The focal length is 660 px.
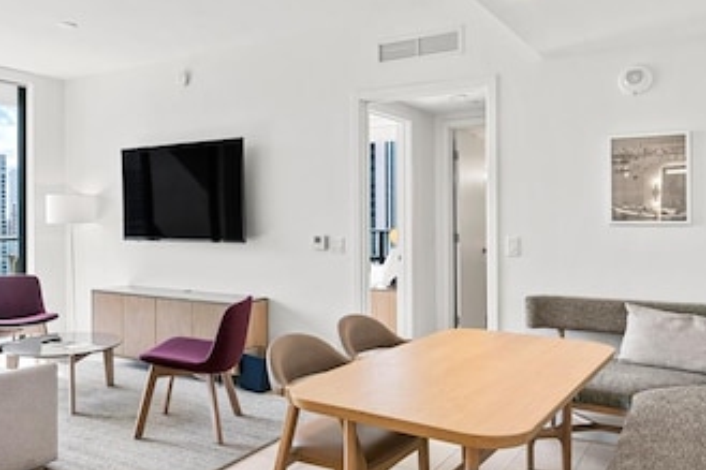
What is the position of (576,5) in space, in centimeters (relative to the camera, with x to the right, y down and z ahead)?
(106, -110, 323)

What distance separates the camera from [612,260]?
409 cm

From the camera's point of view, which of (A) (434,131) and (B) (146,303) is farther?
(A) (434,131)

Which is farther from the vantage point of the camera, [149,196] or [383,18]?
[149,196]

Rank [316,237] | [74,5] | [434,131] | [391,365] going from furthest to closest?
[434,131] > [316,237] > [74,5] > [391,365]

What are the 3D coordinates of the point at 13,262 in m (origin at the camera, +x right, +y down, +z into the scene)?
(-3.28, 0.27, 6.16)

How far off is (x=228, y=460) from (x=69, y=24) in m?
3.24

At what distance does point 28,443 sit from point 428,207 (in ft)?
13.2

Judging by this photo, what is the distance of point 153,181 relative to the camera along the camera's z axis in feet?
18.7

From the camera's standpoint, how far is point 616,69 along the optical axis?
404 centimetres

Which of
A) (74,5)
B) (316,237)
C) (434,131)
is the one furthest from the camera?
(434,131)

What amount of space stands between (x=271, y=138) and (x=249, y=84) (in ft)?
1.60

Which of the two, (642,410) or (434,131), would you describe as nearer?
(642,410)

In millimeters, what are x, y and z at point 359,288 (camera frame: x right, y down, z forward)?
(34, 390, 4855)

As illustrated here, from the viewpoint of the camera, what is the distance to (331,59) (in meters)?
4.91

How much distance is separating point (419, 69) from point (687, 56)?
5.28 ft

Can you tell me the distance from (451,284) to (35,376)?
4.11m

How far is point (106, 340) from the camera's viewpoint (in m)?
4.46

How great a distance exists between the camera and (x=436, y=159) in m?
6.31

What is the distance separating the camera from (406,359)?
8.95 feet

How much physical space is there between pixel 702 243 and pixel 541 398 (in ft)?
7.36

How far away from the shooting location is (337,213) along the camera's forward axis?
492 cm

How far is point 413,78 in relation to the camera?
15.1 feet
